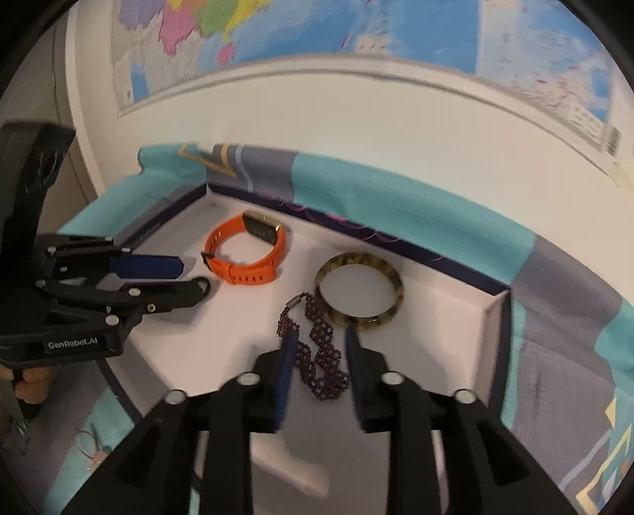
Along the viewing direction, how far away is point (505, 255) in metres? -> About 0.174 m.
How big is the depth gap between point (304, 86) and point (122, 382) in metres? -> About 0.076 m.
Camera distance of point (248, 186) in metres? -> About 0.297 m.
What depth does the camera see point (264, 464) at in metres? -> About 0.095 m.
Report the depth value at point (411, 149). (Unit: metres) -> About 0.188 m.
